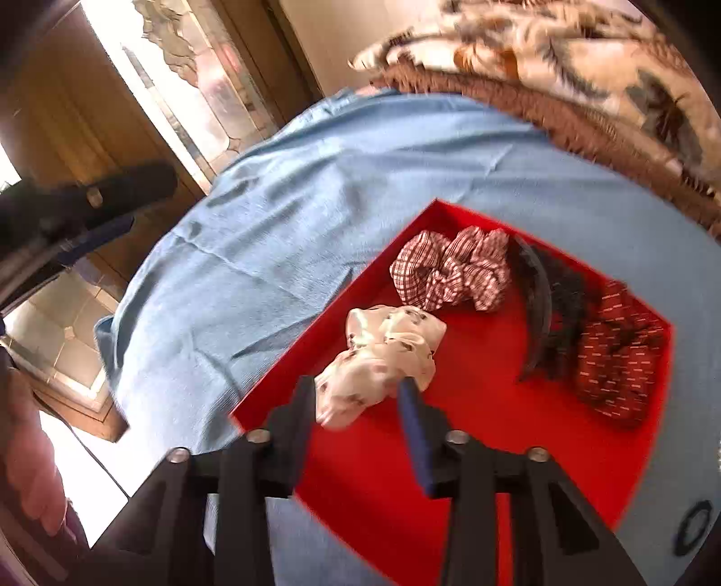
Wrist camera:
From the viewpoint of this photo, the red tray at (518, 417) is 14 cm away.
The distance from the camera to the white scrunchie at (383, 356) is 13 cm.
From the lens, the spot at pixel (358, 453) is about 16 cm away.
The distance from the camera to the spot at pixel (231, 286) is 28 cm.
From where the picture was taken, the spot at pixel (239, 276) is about 28 cm away.
